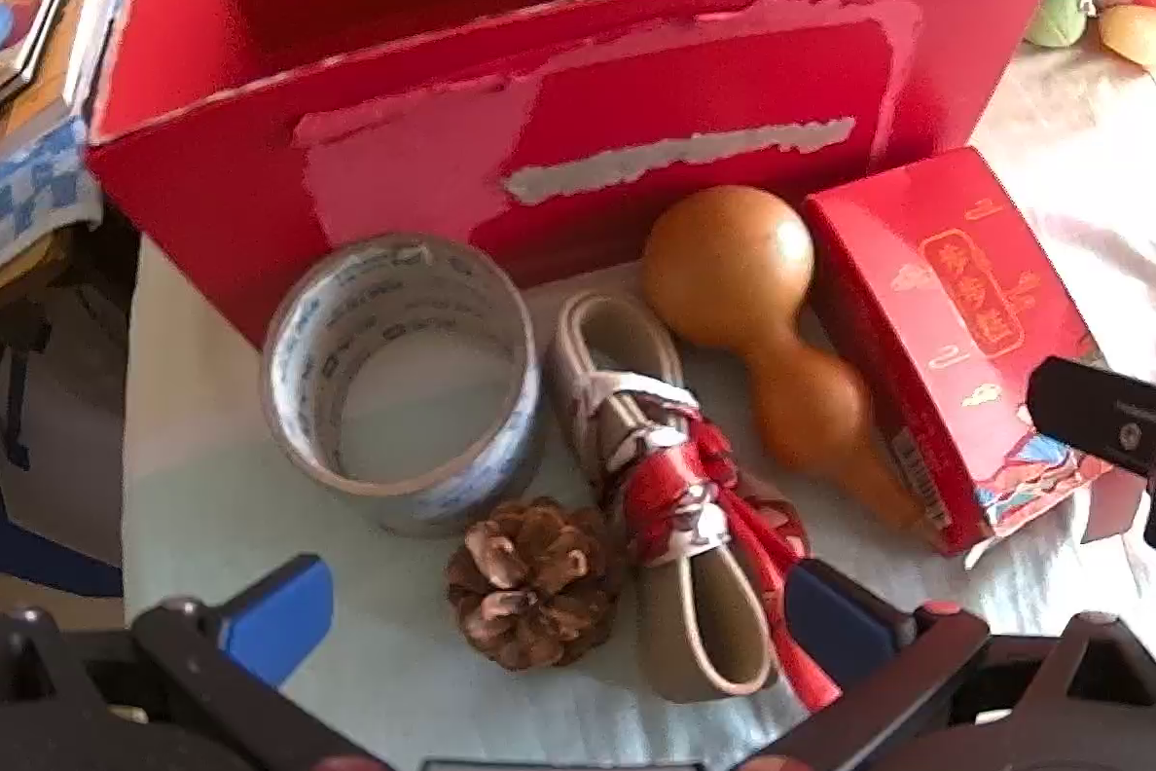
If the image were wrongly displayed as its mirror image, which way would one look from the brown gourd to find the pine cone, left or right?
right
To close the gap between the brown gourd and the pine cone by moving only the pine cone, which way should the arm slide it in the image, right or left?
right
